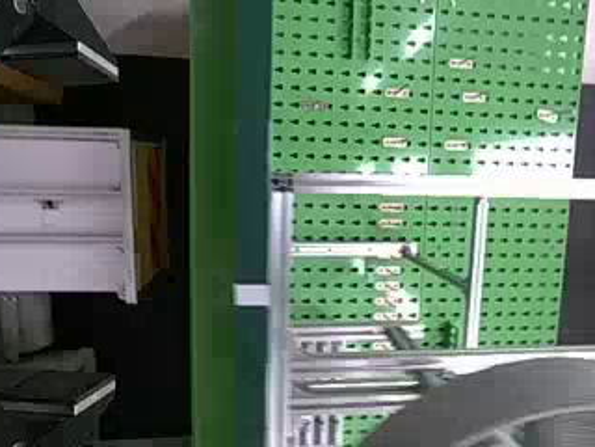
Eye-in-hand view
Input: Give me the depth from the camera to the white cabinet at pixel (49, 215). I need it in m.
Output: 0.832
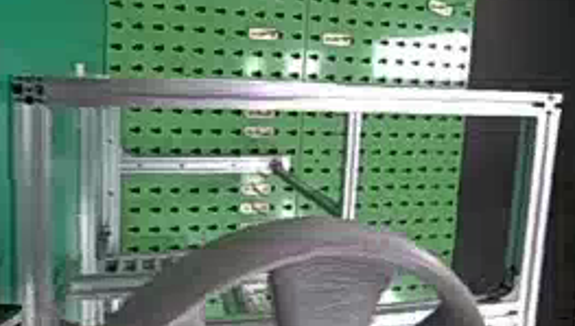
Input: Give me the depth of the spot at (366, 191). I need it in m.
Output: 1.347
